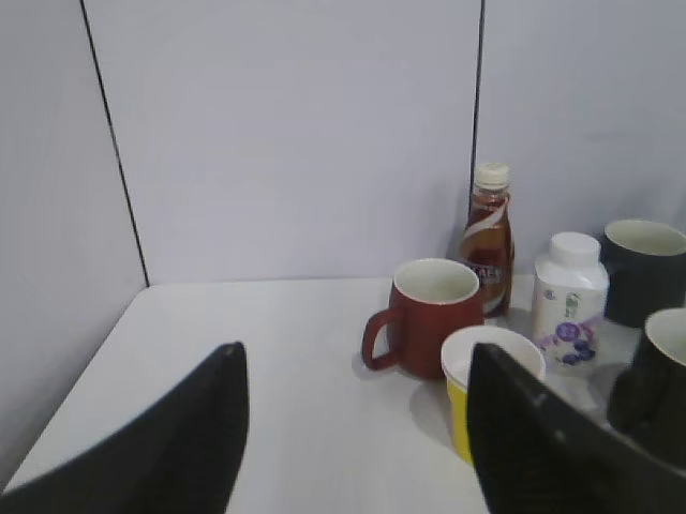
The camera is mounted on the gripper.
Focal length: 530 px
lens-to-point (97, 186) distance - 21.9 inches.
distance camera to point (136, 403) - 18.4 inches.
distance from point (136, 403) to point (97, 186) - 9.1 inches.
